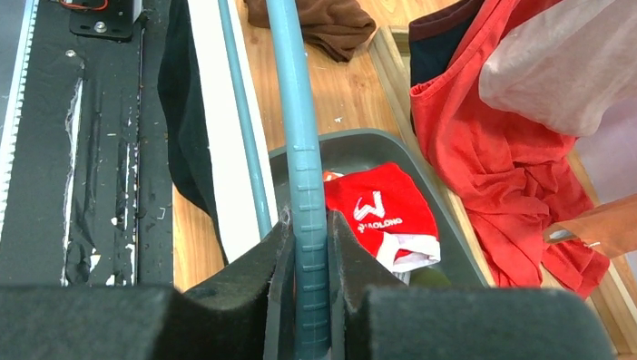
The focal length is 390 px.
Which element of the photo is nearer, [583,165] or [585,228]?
[585,228]

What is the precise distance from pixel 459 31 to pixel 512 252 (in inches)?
12.05

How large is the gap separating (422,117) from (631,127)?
16.92 inches

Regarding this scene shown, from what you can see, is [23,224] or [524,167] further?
[524,167]

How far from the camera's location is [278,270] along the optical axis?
9.0 cm

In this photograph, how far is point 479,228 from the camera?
0.53 m

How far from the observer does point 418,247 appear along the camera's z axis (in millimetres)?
404

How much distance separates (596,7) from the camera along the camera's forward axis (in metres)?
0.29

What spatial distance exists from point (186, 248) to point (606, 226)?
39.2 cm

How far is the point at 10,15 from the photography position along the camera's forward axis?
47.5 centimetres

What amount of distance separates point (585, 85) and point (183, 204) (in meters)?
0.45

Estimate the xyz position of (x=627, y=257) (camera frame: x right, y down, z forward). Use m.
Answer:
(0.524, 0.131, 0.641)

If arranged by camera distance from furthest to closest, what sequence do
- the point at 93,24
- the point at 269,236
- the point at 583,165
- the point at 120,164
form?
1. the point at 583,165
2. the point at 93,24
3. the point at 120,164
4. the point at 269,236

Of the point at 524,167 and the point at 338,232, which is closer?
the point at 338,232

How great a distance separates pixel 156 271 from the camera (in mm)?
421

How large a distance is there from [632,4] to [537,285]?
0.36 meters

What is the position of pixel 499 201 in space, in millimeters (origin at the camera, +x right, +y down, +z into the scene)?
(253, 30, 536)

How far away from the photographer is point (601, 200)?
2.220ft

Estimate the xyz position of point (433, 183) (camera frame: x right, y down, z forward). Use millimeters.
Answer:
(155, 5, 521)

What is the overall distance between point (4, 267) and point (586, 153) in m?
0.86

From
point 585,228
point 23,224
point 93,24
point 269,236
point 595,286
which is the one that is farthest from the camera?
point 595,286

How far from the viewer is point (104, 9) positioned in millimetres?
514

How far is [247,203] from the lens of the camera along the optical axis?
19.4 cm
